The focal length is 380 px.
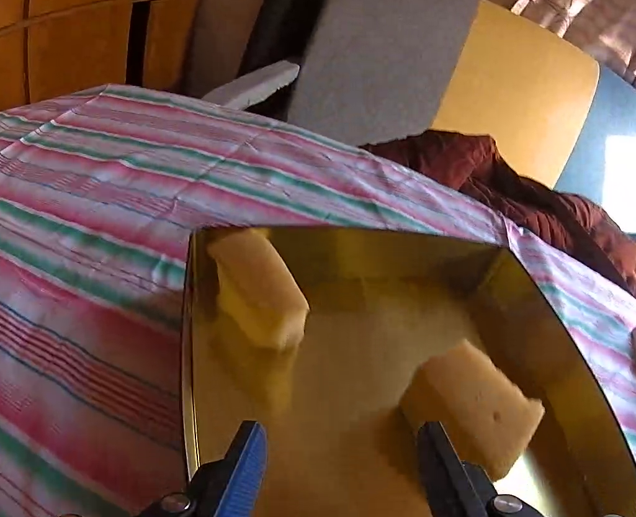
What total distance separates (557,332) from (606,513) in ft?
0.503

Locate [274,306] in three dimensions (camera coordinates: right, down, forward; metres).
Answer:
(-0.025, 0.027, 0.213)

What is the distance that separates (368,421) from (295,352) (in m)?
0.068

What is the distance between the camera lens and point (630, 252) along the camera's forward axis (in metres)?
0.563

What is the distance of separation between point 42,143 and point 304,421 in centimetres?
50.7

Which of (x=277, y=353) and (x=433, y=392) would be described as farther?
(x=277, y=353)

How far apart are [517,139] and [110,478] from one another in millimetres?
1061

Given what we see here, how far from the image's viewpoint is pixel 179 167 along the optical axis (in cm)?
40.5

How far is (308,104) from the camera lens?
39.09 inches

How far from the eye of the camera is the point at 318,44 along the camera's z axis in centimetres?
91.6

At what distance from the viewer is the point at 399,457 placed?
0.206 meters

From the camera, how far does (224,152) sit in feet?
1.468

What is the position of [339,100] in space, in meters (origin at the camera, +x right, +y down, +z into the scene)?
(0.052, -0.430, 0.967)

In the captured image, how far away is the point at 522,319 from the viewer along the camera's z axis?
297 millimetres

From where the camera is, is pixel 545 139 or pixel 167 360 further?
pixel 545 139

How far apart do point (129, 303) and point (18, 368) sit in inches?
3.84

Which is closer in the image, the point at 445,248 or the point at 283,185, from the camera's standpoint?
the point at 445,248

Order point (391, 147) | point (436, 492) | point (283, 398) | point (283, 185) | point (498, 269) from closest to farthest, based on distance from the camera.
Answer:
1. point (436, 492)
2. point (283, 398)
3. point (498, 269)
4. point (283, 185)
5. point (391, 147)

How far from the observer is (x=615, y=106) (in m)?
0.774

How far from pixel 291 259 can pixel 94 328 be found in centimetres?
15.5

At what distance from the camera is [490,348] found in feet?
0.960

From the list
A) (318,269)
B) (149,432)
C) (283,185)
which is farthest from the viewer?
(283,185)

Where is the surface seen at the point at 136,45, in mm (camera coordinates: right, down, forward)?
(-525, -646, 903)
